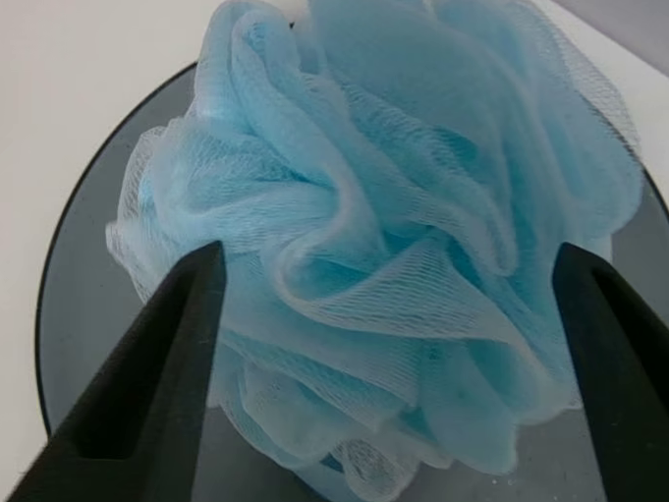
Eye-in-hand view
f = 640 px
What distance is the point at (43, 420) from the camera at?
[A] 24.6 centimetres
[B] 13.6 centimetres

[A] 24.6 centimetres

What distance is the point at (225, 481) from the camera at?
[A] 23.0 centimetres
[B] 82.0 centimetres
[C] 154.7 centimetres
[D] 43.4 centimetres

[A] 23.0 centimetres

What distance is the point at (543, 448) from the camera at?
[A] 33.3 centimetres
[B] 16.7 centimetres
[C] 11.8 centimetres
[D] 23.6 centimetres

[D] 23.6 centimetres

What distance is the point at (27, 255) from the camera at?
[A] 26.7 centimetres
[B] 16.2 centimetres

[A] 26.7 centimetres

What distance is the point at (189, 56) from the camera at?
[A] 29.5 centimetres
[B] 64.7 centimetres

[A] 29.5 centimetres

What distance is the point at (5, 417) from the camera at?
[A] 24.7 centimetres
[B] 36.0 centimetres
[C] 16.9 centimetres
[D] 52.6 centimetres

[A] 24.7 centimetres

